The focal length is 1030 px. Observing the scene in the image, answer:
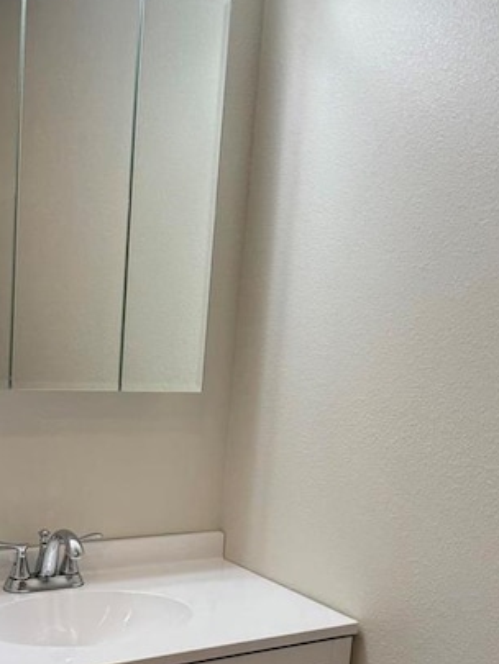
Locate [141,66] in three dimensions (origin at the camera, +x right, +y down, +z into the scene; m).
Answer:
(-0.21, -0.51, 2.07)

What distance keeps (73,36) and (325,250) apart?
610 mm

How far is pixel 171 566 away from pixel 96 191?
80 cm

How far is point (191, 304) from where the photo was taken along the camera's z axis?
85.2 inches

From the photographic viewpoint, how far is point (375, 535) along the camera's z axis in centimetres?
186

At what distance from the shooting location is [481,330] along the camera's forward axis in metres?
1.69

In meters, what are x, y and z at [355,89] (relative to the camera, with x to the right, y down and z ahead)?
(0.19, -0.44, 1.98)

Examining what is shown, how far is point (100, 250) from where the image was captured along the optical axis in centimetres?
205

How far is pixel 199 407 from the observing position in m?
2.23

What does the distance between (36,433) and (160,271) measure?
0.41 metres

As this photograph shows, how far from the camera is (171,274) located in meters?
2.14

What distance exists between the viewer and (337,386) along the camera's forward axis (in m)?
1.98

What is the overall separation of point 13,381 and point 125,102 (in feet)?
1.91

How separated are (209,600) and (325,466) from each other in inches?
13.6

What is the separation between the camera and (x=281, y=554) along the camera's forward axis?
2.09m

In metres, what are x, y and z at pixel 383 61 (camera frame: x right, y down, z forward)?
(0.23, -0.47, 1.92)

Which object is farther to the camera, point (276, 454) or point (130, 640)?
point (276, 454)

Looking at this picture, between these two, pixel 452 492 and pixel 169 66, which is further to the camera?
pixel 169 66

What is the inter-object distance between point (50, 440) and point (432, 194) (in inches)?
34.3

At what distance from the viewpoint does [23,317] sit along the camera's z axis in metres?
1.97
